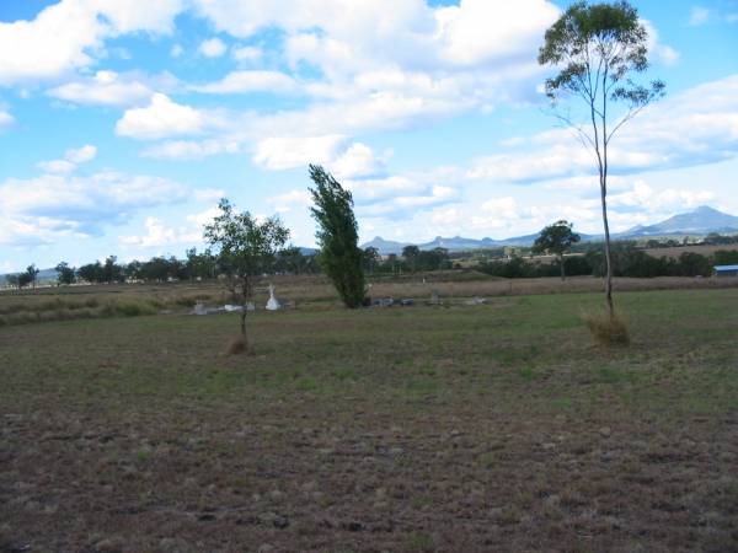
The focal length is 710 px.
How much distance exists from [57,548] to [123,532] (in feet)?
1.86

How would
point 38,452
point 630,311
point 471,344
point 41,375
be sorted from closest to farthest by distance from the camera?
point 38,452
point 41,375
point 471,344
point 630,311

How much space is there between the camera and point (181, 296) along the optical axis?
6438 centimetres

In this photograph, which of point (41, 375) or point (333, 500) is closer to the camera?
point (333, 500)

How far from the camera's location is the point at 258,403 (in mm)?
14008

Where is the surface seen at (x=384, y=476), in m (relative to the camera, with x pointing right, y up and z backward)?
(0.18, -2.28, -8.12)

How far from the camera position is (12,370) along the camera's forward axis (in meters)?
20.8

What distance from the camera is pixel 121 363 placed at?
21.9m

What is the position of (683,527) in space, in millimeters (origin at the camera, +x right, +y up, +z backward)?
(2658, -2128, -6031)

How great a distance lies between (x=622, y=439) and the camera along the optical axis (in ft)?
31.4

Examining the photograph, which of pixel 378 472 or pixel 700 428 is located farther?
pixel 700 428

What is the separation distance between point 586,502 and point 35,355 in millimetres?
22943

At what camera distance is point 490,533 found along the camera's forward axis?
6.06 metres

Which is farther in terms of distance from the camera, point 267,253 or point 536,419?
point 267,253

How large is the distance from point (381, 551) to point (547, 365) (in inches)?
522

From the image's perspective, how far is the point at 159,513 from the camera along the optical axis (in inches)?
273

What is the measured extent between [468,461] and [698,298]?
3936cm

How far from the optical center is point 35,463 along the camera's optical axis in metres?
9.09

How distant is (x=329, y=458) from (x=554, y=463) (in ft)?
9.07

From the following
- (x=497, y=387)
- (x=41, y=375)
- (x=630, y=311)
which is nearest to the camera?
(x=497, y=387)

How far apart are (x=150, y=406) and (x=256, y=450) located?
506 cm

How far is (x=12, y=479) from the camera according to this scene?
327 inches

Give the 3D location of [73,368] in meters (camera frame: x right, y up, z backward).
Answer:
(-8.71, -2.70, -21.00)
